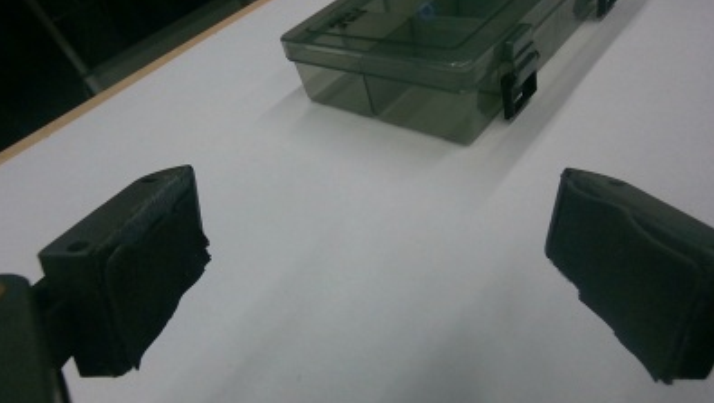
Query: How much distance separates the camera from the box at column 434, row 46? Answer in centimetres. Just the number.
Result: 18.7
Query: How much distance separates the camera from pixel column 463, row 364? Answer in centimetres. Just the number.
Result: 12.6
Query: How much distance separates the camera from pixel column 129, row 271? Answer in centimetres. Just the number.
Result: 6.8
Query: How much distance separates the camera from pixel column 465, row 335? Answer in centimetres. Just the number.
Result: 13.3
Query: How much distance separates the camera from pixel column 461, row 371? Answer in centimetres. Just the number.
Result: 12.5
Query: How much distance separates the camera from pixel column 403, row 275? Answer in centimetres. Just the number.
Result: 15.6
